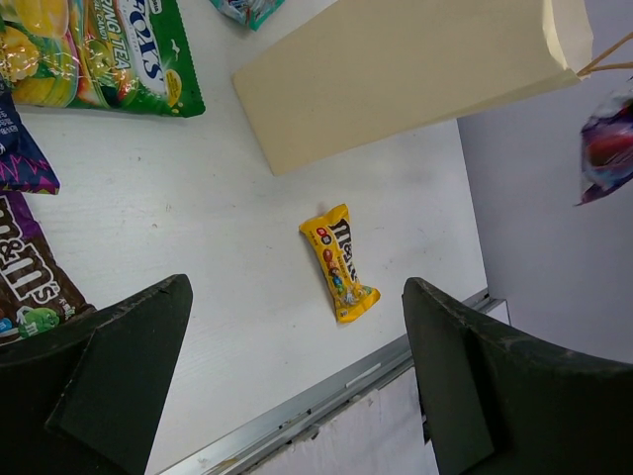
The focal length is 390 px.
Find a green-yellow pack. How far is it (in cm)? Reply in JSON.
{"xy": [117, 54], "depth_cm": 28.1}
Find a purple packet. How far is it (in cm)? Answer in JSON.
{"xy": [27, 172], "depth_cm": 22.1}
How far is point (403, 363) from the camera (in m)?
0.54
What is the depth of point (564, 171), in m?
0.72
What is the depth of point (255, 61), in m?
0.38
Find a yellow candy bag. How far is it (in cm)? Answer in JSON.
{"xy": [328, 233], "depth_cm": 43.0}
